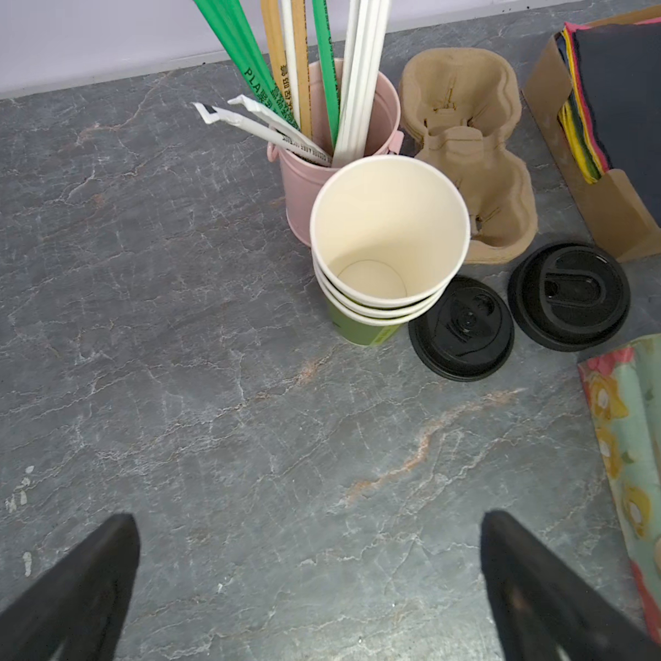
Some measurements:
Which side of the image centre has room free of the brown cup carrier, right or left?
left
Suppose a grasp at the current spot misses the black lid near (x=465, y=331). Seen from the camera, which side of the black lid did the empty grasp land on, right or left?
left
From the camera's perspective, if the gripper moves sideways to knock the black lid aside, is the gripper side closest to the black lid its right or left?
right
Would a small leftward step of the gripper, as seen by the wrist camera, shrink its side-to-side gap to the brown cup carrier?
no
Zoomed in at the top of this image and scrolling down, which of the black lid or the brown cup carrier comes into view first?
the brown cup carrier
